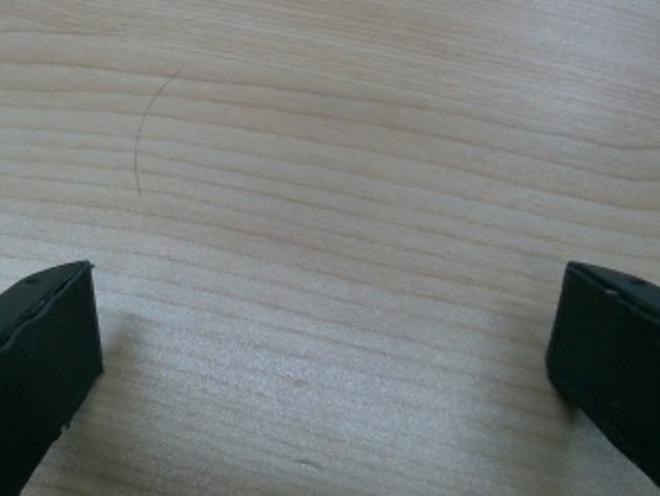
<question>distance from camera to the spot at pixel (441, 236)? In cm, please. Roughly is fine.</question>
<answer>11 cm or so.</answer>
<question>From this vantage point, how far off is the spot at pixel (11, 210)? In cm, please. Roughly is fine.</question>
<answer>About 10 cm from the camera.</answer>
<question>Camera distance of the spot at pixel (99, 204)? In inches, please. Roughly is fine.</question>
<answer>4 in or so.</answer>
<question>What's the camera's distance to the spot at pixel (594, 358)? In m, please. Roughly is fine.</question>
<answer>It's roughly 0.08 m from the lens.</answer>
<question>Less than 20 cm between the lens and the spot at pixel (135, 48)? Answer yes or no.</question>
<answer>yes</answer>
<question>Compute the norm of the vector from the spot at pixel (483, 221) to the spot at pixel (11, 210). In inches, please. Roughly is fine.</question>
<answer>Roughly 4 in in a straight line.</answer>
